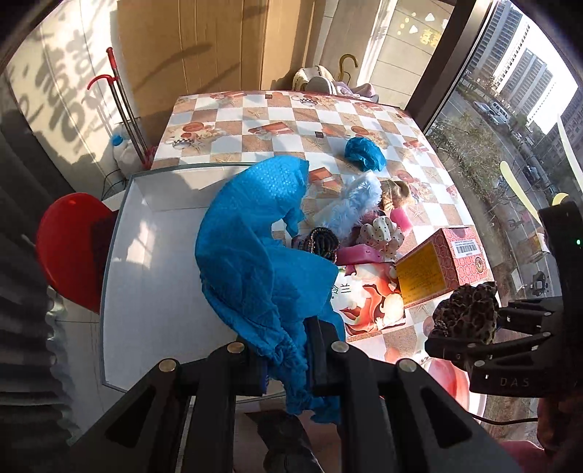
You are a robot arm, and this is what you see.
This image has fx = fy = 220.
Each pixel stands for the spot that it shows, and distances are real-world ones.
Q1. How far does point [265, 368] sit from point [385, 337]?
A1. about 299mm

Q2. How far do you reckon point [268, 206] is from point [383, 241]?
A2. about 256mm

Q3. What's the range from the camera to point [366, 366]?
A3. about 66mm

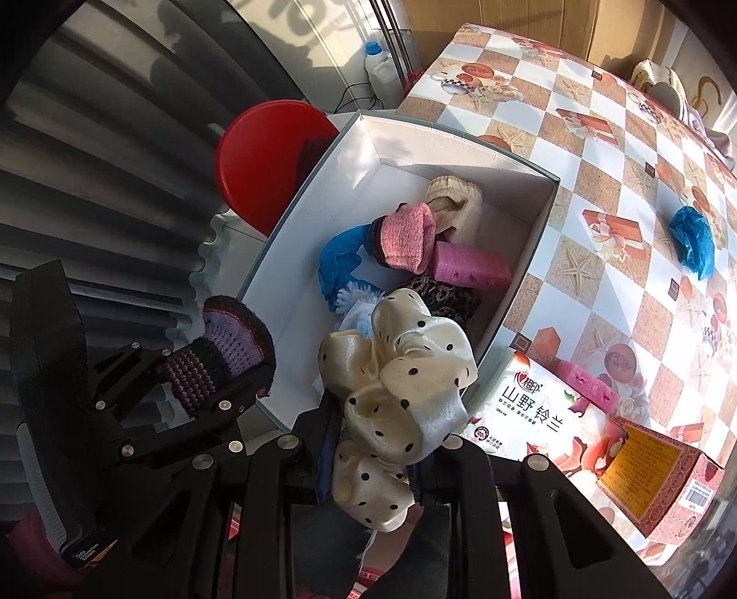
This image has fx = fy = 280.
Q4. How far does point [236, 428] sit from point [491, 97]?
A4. about 474mm

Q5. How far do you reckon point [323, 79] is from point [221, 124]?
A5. about 429mm

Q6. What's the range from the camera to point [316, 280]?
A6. about 329mm

